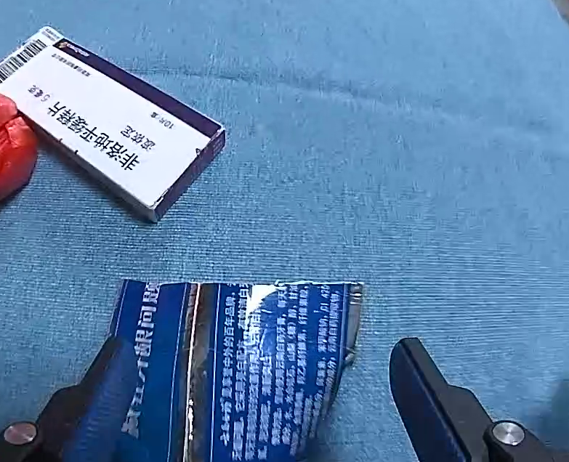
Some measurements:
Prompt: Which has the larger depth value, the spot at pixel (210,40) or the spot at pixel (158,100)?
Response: the spot at pixel (210,40)

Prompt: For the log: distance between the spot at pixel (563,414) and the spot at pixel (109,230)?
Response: 0.204 metres

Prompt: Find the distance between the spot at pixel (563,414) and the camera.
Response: 0.153 metres

